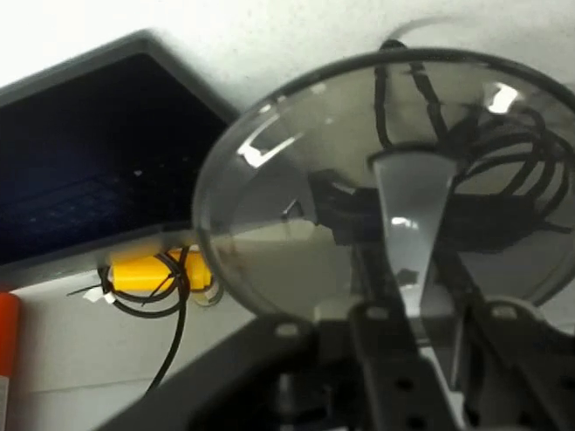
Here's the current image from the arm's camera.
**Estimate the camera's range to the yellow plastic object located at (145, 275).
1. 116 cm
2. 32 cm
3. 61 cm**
3.

